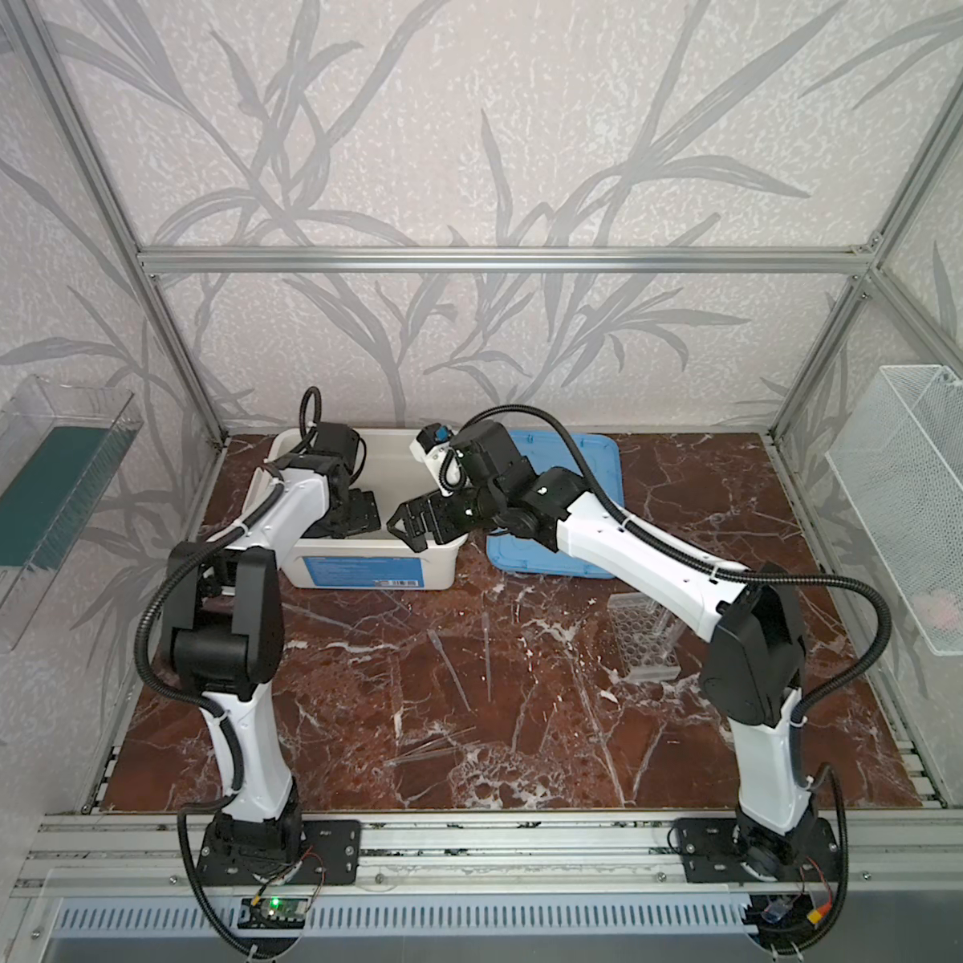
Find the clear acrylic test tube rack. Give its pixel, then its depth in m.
(634, 618), 0.940 m
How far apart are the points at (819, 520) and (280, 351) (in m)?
1.097
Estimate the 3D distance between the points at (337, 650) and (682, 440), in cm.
79.9
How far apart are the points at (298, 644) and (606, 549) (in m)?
0.573
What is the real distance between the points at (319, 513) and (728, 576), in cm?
45.4
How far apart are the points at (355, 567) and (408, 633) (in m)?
0.136
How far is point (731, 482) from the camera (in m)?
1.156
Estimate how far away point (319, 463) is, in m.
0.724
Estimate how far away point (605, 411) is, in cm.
125.7
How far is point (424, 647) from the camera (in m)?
0.939
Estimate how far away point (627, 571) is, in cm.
57.4
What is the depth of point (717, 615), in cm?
50.4
